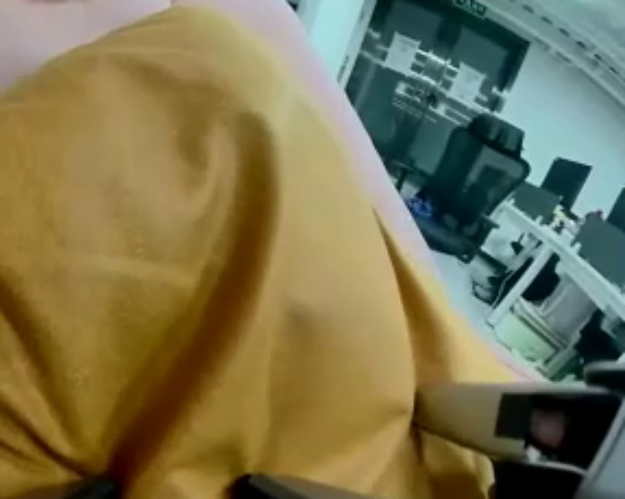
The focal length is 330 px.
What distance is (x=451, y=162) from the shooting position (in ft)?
6.707

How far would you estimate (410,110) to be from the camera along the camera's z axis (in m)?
4.243

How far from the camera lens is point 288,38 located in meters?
0.310

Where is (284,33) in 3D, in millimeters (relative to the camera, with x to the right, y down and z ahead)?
(-13, -206, 307)

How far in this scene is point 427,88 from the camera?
414.7 centimetres

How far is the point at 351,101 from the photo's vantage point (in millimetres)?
4282

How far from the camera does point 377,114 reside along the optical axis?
4303 millimetres

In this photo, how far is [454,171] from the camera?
6.645ft

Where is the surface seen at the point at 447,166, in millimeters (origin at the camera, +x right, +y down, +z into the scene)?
(791, -482, 2049)

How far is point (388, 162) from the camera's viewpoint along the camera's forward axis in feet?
14.529

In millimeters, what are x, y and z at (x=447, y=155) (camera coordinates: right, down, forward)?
(801, -549, 2064)

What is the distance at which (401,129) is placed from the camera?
431.5 centimetres
